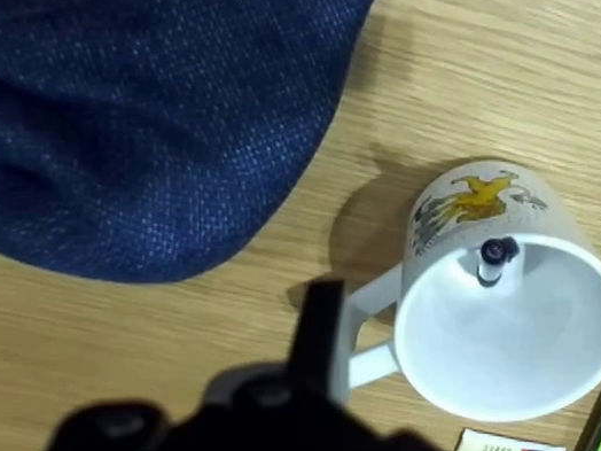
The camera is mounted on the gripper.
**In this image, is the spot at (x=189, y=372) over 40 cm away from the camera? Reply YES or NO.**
YES.

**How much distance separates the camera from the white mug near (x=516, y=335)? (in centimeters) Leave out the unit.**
38.1

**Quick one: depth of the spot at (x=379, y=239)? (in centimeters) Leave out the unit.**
42.4

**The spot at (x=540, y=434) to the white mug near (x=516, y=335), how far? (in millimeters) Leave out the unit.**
134

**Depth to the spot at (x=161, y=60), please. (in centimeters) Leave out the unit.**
33.9

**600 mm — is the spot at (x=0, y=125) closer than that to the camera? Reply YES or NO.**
YES.

